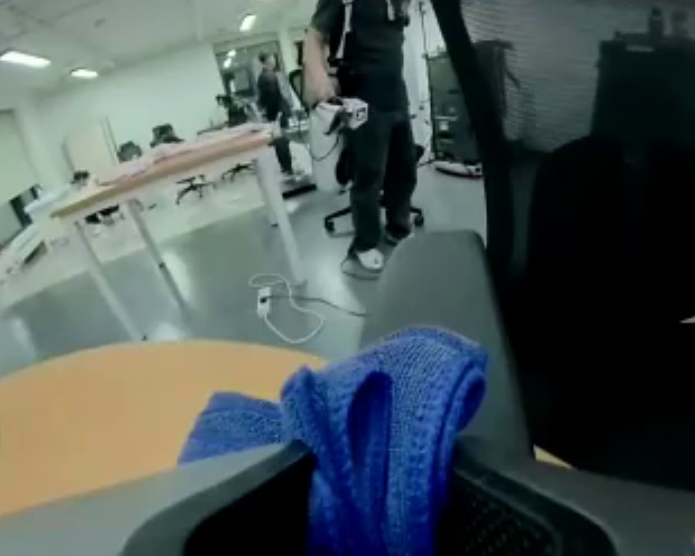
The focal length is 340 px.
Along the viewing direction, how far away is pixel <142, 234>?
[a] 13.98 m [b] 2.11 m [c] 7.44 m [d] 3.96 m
[b]
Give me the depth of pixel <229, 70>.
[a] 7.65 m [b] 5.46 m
[b]
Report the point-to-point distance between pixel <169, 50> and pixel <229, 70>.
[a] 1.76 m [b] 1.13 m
[b]
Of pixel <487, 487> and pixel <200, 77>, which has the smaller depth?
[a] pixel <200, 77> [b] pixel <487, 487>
[b]
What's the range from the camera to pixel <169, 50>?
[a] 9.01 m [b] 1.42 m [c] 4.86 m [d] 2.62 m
[c]
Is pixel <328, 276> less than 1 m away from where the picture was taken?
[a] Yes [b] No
[b]
